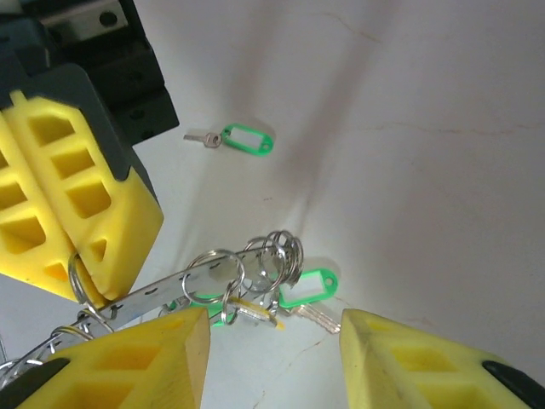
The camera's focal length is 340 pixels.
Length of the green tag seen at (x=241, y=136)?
4.9 centimetres
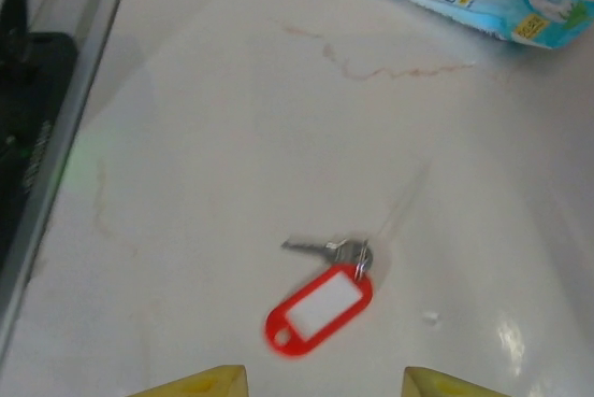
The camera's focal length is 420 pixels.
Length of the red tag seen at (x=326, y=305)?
4.8 centimetres
